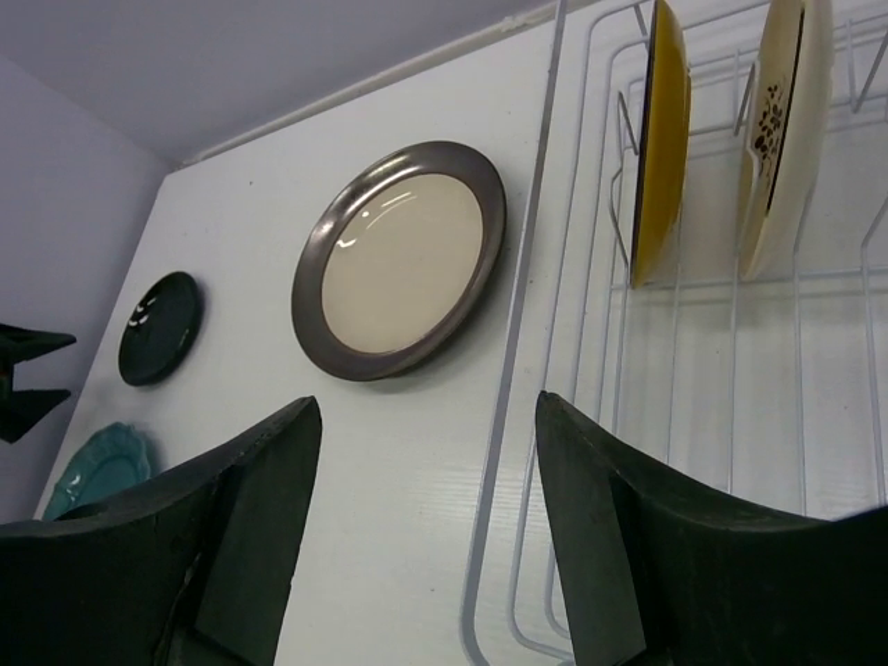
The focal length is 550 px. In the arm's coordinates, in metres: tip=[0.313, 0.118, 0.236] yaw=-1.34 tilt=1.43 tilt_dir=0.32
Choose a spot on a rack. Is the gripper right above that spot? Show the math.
Rack: pixel (779, 332)
Spot straight below the gripper: (646, 532)
Offset right in the picture ≈ 0.093 m
Offset up in the picture ≈ 0.095 m
Picture right, in the arm's axes = (cos(yaw), sin(yaw)) = (cos(-1.34), sin(-1.34)) = (0.229, -0.973)
Picture up, in the arm's axes = (-sin(yaw), cos(yaw)) = (0.973, 0.229)
Move = offset right · picture right + offset up · picture up = 0.093 · (0.229, -0.973) + 0.095 · (0.973, 0.229) = (0.114, -0.069) m
Target = tip + move = (0.313, 0.118) + (0.114, -0.069) = (0.427, 0.049) m
Length of the move = √(0.114² + (-0.069)²) = 0.133 m
Lined up (within 0.02 m)? 0.133 ≥ 0.02, so no
